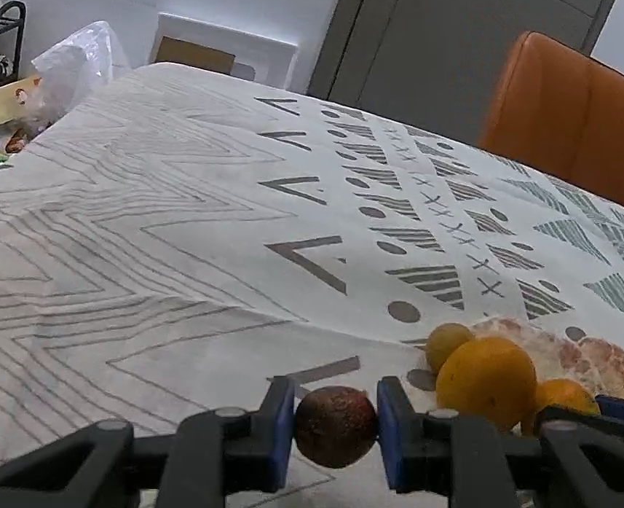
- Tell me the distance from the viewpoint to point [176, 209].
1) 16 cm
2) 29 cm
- 2) 29 cm
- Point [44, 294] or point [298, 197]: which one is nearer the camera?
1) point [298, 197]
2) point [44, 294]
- 2) point [44, 294]
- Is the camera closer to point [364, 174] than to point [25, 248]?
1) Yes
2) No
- 2) No
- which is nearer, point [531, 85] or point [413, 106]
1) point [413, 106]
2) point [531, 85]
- 2) point [531, 85]
